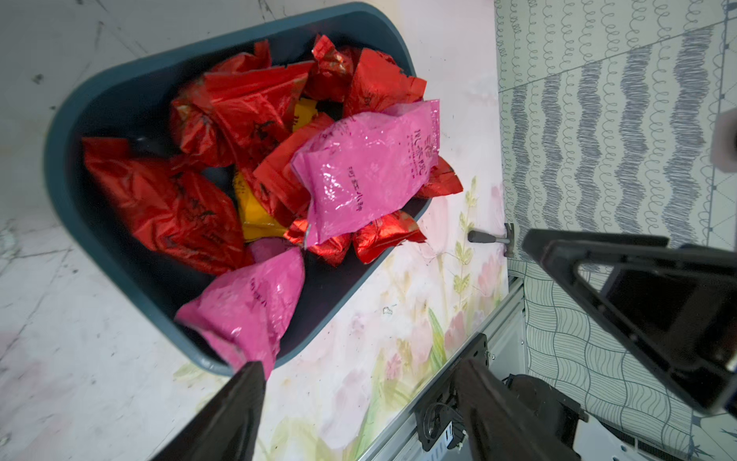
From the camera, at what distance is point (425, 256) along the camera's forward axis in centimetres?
37.4

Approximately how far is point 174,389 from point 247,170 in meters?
0.151

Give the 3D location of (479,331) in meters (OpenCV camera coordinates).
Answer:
(0.201, 0.173, 0.497)

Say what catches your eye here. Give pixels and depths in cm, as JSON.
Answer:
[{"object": "storage box", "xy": [110, 96], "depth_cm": 10.8}, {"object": "yellow packet", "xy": [253, 214], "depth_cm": 17.8}]

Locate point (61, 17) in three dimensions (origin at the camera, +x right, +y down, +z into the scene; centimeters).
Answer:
(-16.5, -10.7, 13.5)

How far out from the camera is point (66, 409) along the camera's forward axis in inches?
5.83

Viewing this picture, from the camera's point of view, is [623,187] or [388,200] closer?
[388,200]

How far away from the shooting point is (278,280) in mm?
169

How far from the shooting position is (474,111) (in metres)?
0.441

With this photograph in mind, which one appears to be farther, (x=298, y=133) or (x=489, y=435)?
(x=298, y=133)

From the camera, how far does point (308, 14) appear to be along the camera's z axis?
0.161 m

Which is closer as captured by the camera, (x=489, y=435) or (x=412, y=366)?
(x=489, y=435)

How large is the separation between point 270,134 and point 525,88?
57.3cm

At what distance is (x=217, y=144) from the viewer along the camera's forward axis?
0.481 feet

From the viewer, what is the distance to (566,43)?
18.65 inches

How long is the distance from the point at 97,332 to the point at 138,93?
0.133 m

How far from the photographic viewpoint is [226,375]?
142 millimetres

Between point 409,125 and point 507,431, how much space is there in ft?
0.512
